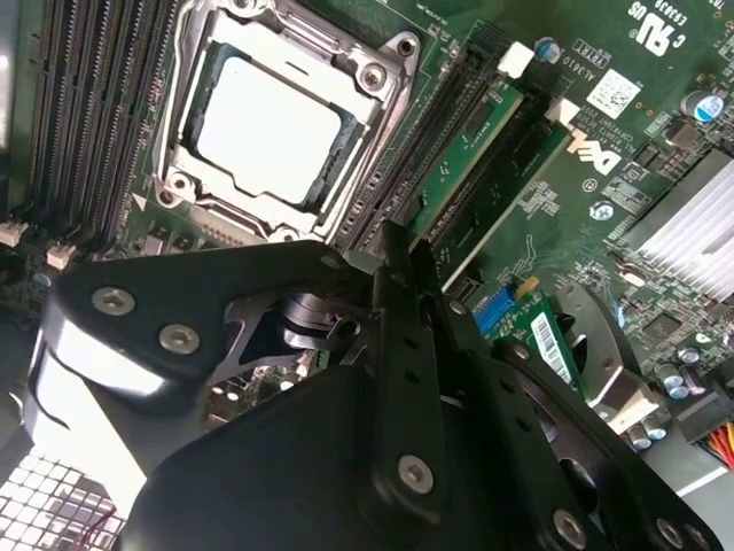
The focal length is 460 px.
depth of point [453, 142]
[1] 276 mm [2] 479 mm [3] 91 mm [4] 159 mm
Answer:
[4] 159 mm
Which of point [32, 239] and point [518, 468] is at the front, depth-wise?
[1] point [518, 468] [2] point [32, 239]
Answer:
[1] point [518, 468]
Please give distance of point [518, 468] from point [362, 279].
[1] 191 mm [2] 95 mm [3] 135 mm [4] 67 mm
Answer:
[4] 67 mm
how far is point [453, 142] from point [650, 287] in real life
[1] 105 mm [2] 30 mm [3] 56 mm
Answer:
[1] 105 mm
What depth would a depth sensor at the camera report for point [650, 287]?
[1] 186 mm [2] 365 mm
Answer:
[1] 186 mm
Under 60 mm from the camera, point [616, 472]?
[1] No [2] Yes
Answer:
[1] No
